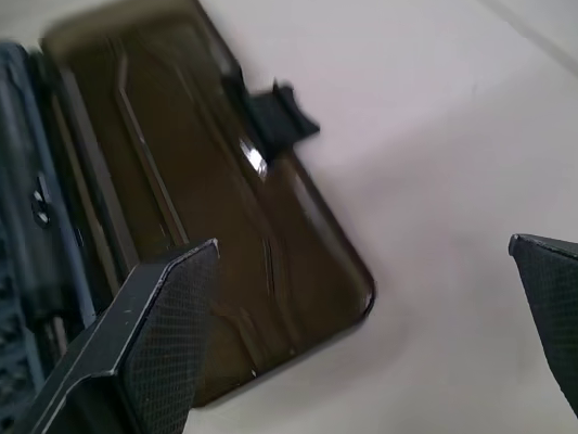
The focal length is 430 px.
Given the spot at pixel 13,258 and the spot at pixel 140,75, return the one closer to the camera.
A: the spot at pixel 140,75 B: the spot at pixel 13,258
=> B
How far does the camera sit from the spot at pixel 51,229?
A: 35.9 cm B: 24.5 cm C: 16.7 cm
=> C
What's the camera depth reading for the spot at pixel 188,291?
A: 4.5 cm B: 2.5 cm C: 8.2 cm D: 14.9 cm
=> C
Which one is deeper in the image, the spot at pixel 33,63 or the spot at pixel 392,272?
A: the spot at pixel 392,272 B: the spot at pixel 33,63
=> B
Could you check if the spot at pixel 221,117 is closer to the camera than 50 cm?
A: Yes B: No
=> A
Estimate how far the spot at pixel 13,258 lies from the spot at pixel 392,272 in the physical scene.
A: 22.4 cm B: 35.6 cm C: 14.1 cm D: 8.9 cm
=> C
